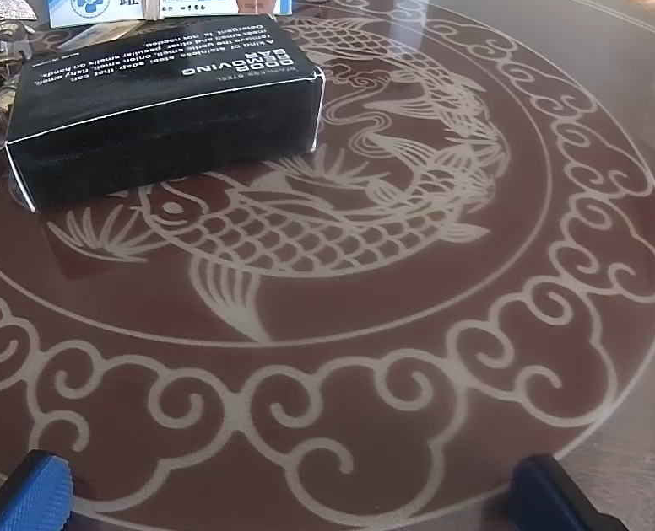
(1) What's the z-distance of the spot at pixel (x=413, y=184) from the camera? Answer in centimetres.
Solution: Judging by eye, the spot at pixel (x=413, y=184) is 17.7 centimetres from the camera.
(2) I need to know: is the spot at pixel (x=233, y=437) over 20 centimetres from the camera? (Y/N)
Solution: N.
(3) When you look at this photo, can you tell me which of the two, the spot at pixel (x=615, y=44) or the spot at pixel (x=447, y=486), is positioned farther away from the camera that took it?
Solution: Of the spot at pixel (x=615, y=44) and the spot at pixel (x=447, y=486), the one sitting further away is the spot at pixel (x=615, y=44).
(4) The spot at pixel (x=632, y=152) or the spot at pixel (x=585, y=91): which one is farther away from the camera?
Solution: Comparing how far the spot at pixel (x=632, y=152) and the spot at pixel (x=585, y=91) are from the camera, the farther is the spot at pixel (x=585, y=91).
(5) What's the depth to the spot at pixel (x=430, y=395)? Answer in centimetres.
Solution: Measured from the camera, the spot at pixel (x=430, y=395) is 12.6 centimetres away.
